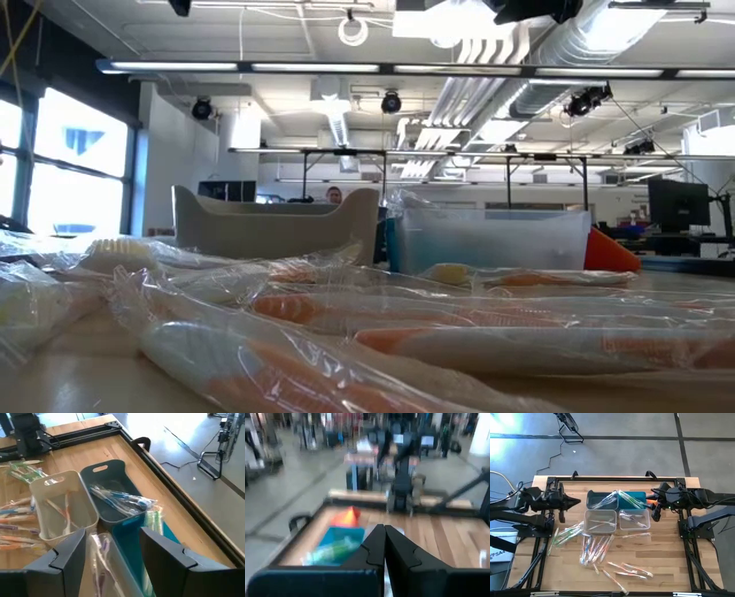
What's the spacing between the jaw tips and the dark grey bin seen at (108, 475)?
43.4 cm
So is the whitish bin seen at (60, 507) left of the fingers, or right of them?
Left
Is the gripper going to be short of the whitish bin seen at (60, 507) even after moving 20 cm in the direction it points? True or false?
True
